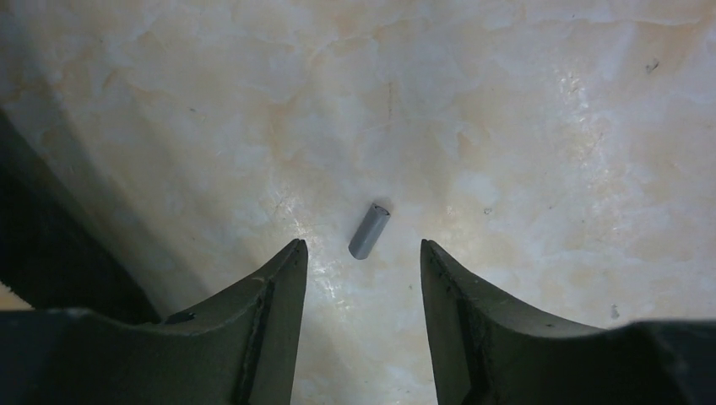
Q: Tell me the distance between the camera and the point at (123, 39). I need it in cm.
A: 19.2 centimetres
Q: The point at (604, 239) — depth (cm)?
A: 19.7 centimetres
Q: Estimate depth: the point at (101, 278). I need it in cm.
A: 21.0 centimetres
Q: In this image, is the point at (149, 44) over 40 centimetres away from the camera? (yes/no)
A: no
